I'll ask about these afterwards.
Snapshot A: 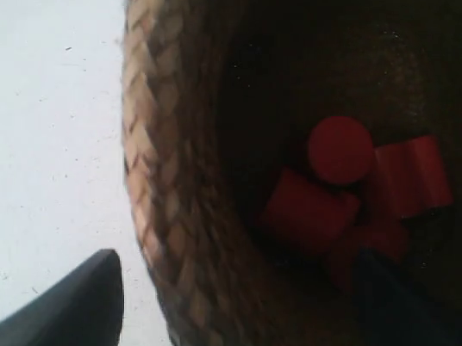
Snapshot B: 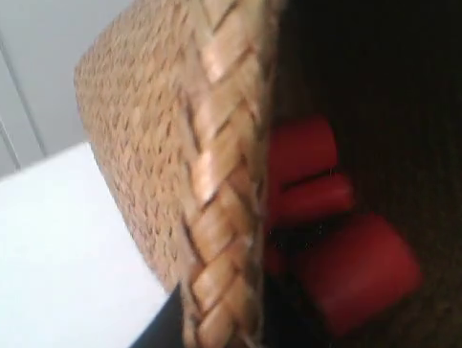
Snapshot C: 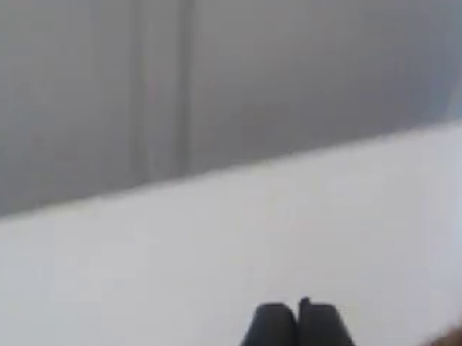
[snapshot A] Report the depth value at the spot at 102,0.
344 mm
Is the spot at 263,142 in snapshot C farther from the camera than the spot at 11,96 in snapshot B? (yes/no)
Yes
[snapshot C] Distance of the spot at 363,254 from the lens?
643 mm
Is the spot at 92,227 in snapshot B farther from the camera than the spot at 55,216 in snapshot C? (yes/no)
No
